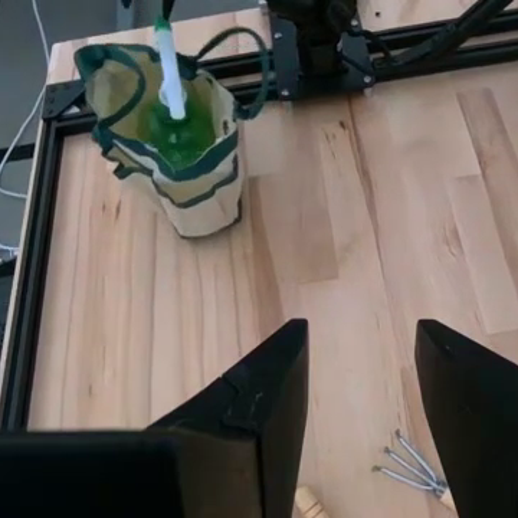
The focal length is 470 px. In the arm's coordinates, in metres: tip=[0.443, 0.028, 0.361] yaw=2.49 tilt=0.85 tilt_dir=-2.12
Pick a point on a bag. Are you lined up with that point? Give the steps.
Bag: pixel (196, 192)
Where the gripper would land if lowered vertically: (381, 472)
Error right in the image ≈ -0.159 m
Error up in the image ≈ 0.235 m
Image right, in the arm's axes = (cos(yaw), sin(yaw)) = (cos(2.49), sin(2.49)) = (-0.795, 0.606)
Image up, in the arm's axes = (-sin(yaw), cos(yaw)) = (-0.606, -0.795)
Move = error right × image right + error up × image up = -0.159 × (-0.795, 0.606) + 0.235 × (-0.606, -0.795) = (-0.016, -0.283) m
Target = tip + move = (0.443, 0.028) + (-0.016, -0.283) = (0.427, -0.255) m
Distance to move = √((-0.016)² + (-0.283)²) = 0.283 m
Lined up (within 0.02 m)? 0.283 ≥ 0.02, so no
